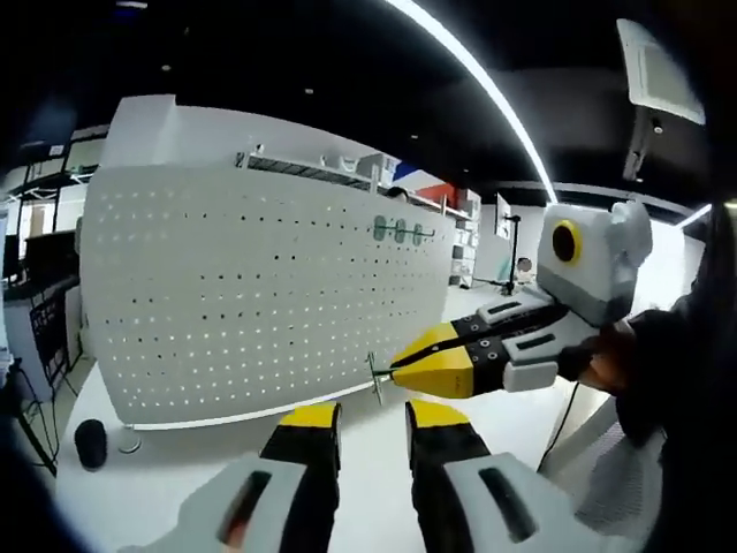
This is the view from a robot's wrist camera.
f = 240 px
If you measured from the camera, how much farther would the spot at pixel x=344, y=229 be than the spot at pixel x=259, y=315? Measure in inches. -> 2.4 inches
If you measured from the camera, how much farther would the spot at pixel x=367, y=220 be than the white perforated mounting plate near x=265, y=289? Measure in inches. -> 3.4 inches
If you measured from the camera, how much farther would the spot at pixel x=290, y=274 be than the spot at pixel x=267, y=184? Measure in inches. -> 2.0 inches
